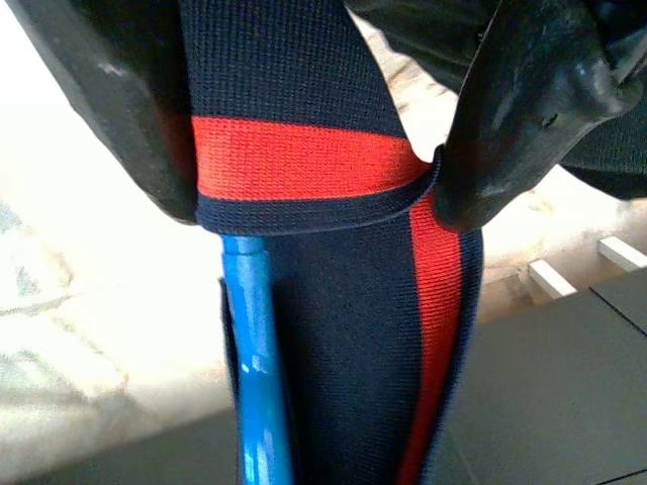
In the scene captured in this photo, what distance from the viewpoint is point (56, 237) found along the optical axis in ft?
2.599

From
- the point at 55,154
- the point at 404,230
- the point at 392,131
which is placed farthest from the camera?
the point at 55,154

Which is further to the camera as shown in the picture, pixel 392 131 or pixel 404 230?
pixel 404 230

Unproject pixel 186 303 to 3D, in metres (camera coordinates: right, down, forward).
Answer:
(-0.305, 0.124, 0.895)

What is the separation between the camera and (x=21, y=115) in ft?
2.215

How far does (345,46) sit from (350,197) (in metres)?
0.029

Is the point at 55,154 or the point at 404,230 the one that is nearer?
the point at 404,230

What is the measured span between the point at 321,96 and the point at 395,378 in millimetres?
77

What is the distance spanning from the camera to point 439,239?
10.8 cm

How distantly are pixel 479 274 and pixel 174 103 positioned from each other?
89 mm

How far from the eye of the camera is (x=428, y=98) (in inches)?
29.42

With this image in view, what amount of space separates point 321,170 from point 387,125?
0.019 metres

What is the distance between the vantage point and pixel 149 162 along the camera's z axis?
0.066m

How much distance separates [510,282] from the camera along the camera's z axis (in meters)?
0.974

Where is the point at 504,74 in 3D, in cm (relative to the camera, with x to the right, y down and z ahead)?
(2.8, -2.7, 6.2)

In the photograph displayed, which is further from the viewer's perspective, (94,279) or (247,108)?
(94,279)

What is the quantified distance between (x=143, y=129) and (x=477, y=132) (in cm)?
5.6

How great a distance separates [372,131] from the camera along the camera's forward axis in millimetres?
82

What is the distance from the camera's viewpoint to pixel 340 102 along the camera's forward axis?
0.251 ft

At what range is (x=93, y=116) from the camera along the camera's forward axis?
0.198 ft

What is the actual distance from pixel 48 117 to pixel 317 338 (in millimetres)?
779

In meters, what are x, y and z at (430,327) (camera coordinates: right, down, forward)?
(0.029, 0.022, 0.111)

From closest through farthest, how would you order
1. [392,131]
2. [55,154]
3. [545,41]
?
[545,41] → [392,131] → [55,154]
